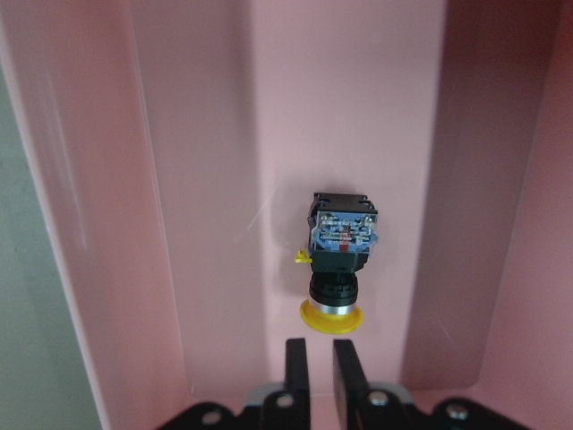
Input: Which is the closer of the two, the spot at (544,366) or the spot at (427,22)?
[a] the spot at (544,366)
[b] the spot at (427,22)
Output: b
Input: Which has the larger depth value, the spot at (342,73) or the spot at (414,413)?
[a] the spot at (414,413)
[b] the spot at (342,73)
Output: b
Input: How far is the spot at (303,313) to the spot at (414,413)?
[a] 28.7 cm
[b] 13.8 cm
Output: b
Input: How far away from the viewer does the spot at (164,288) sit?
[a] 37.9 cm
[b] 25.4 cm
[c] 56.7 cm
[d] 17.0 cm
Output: b
